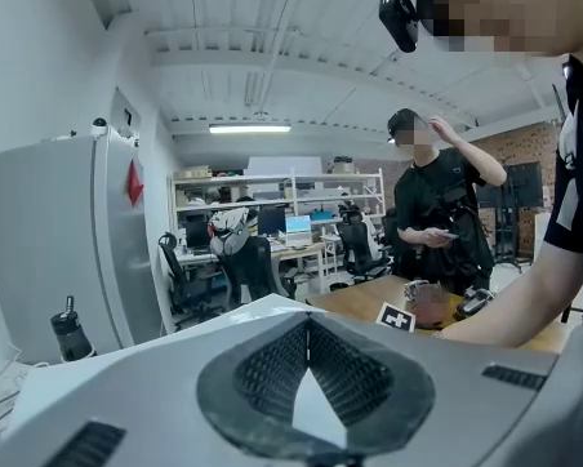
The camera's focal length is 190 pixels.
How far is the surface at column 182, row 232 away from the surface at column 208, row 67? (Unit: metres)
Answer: It's about 2.280 metres.
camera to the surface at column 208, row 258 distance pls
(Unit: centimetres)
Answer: Roughly 251.3 centimetres from the viewpoint.
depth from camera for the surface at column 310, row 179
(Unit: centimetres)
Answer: Approximately 349.3 centimetres.
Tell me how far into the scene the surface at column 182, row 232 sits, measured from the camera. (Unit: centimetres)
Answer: Its depth is about 285.1 centimetres.
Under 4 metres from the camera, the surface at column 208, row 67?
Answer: yes
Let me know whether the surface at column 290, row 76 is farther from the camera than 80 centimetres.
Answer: yes
